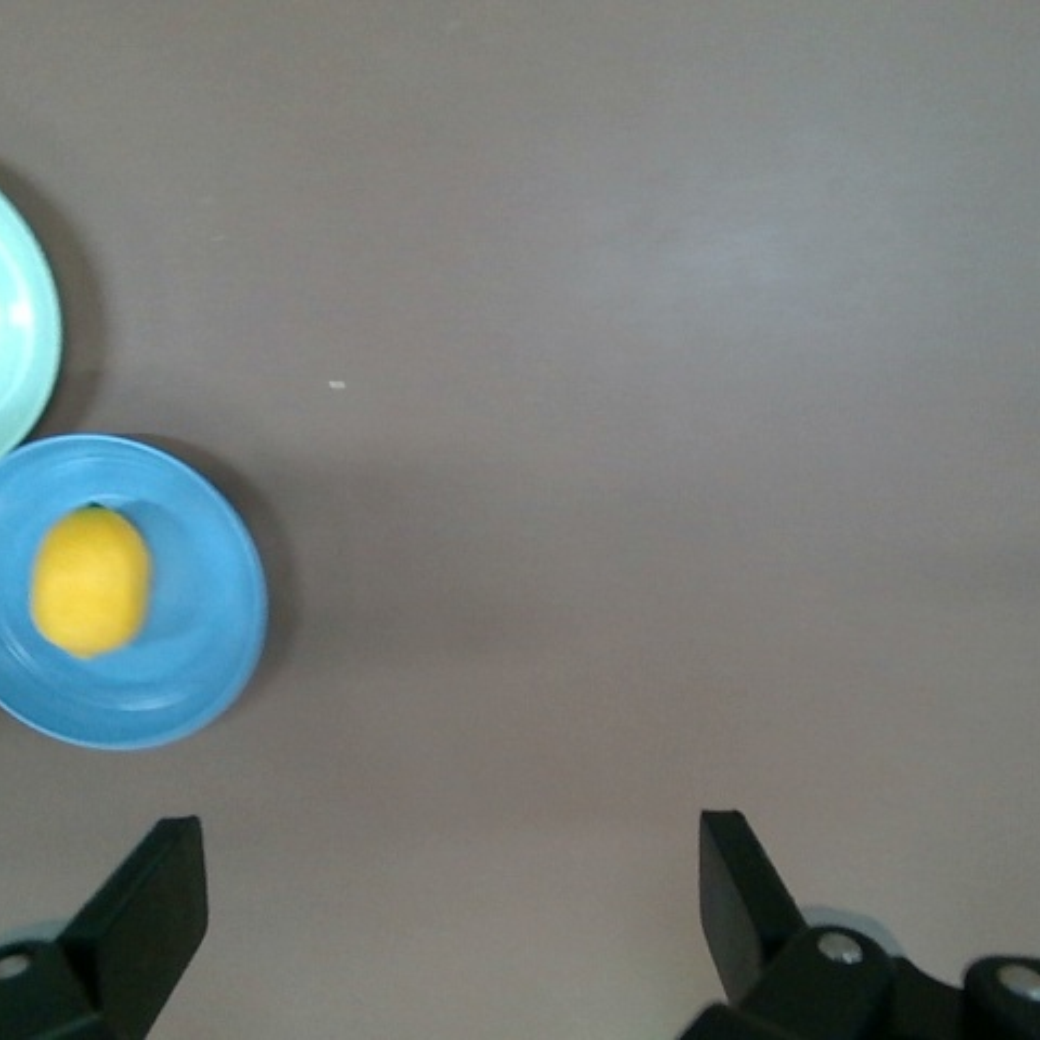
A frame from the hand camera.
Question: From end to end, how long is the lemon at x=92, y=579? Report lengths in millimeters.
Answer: approx. 87 mm

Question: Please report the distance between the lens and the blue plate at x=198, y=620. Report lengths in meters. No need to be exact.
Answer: approx. 0.52 m

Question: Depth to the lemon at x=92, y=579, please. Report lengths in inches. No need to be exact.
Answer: approx. 18 in

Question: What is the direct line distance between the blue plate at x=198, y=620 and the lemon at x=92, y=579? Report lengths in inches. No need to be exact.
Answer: approx. 3 in

